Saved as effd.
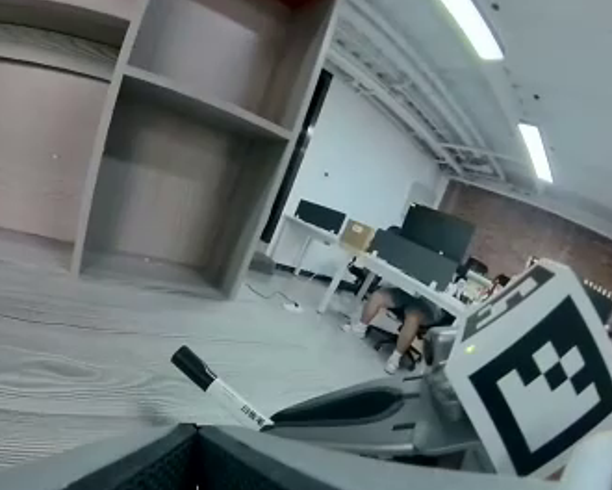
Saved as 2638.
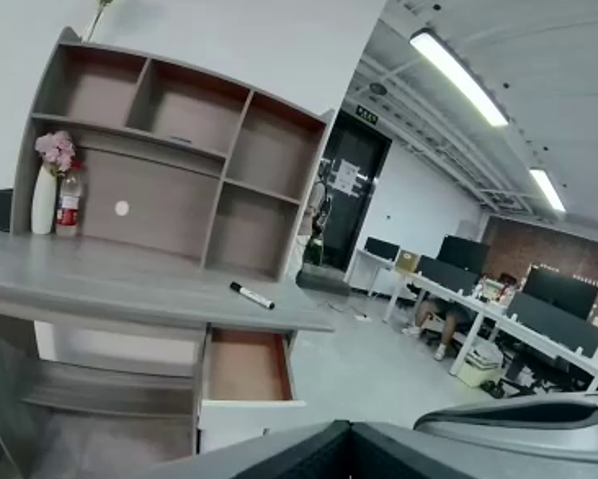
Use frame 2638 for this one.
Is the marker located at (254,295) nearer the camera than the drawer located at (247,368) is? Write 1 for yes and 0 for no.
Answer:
0
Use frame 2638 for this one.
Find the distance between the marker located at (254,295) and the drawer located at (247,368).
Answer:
Just about 18.0cm.
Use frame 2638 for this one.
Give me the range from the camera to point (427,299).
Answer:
That's 274.4cm.
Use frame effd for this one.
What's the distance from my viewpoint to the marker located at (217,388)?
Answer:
17.8cm from the camera.
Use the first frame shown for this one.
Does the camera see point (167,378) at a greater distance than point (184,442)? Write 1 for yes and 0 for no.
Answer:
1
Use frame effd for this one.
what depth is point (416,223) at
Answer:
I'd estimate 259.9cm.
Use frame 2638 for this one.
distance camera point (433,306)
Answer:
261.4cm, roughly.
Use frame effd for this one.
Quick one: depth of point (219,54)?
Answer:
43.0cm.
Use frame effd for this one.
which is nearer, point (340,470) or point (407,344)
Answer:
Point (340,470) is nearer the lens.
